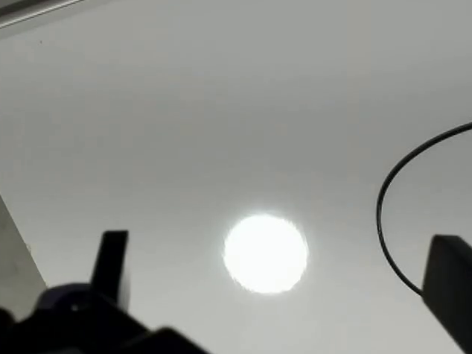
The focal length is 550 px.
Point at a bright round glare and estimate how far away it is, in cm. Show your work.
Pixel: (264, 246)
Edges: (224, 247), (306, 261)
Apparent size = √((306 - 224)² + (261 - 247)²) = 83 px
Physical size ≈ 8.7 cm
Distance = focal length × physical size / apparent size = 550 × 8.7 / 83 = 57.7 cm
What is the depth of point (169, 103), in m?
0.521
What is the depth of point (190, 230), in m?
0.580
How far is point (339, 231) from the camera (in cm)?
56.0
